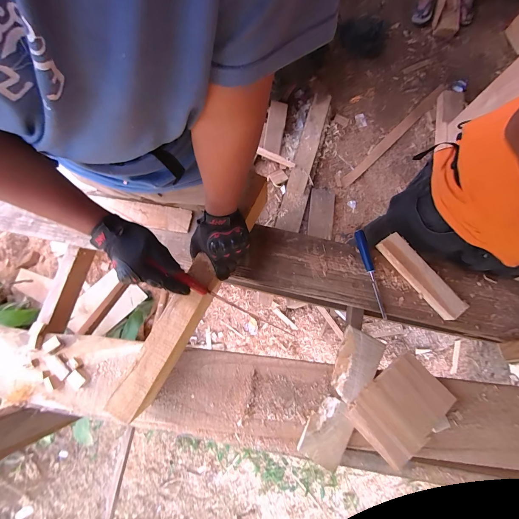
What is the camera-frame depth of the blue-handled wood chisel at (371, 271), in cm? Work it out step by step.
Opposite edges: (357, 230), (385, 320)
Physical span across the line of sight: about 23.5 cm
Span in pixels = sqrt((385 - 357)^2 + (320 - 230)^2) = 94 px
Focal length: about 270 px
Distance from the camera = focal length * physical span / span in pixels = 270 * 23.5 / 94 = 67.5 cm
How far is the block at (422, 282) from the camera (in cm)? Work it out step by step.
Opposite edges: (384, 239), (459, 316)
Physical span across the line of sight: about 26.2 cm
Span in pixels = sqrt((459 - 384)^2 + (316 - 239)^2) = 107 px
Distance from the camera = focal length * physical span / span in pixels = 270 * 26.2 / 107 = 66.1 cm
